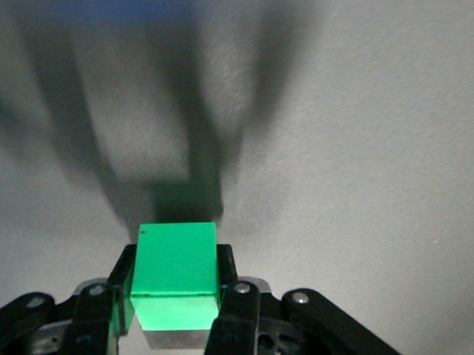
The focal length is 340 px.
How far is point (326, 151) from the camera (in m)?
0.14
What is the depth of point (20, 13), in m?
0.10
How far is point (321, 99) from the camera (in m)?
0.12
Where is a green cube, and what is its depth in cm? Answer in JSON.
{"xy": [175, 285], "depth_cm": 12.8}
